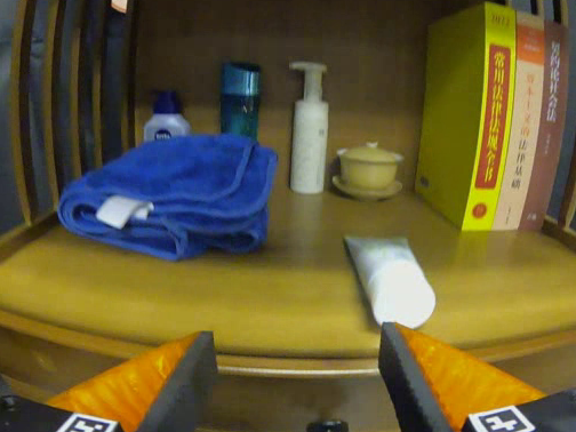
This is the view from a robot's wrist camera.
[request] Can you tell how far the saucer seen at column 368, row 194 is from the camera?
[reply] Maybe 45.0 centimeters.
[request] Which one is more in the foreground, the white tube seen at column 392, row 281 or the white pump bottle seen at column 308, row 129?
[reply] It looks like the white tube is nearer.
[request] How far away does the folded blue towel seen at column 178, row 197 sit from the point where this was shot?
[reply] 29.4 centimeters from the camera.
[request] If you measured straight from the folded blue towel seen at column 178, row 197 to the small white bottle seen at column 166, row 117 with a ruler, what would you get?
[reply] 21.2 centimeters or so.
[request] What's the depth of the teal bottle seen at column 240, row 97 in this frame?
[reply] I'd say 43.6 centimeters.
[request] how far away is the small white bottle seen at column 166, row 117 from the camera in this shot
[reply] The depth is 44.9 centimeters.
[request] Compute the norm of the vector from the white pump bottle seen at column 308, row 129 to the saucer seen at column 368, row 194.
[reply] The distance is about 12.0 centimeters.
